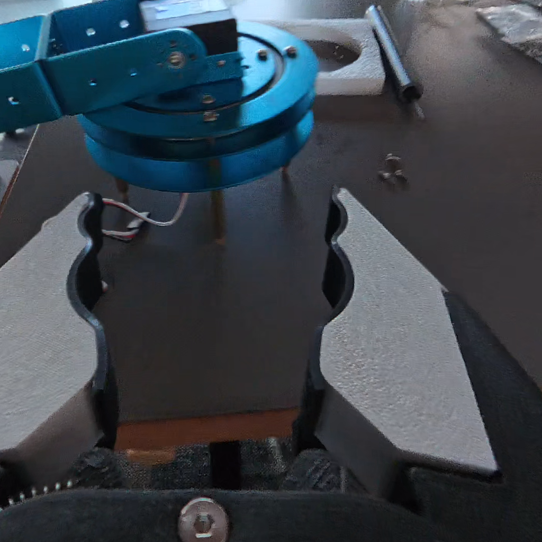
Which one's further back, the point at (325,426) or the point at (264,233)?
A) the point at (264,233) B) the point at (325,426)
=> A)
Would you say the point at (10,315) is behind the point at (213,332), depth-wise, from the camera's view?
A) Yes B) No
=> B)
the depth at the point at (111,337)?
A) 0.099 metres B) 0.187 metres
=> B)
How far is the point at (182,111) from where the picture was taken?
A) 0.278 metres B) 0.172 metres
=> B)
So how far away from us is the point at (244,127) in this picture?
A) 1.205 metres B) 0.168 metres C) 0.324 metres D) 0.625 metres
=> B)
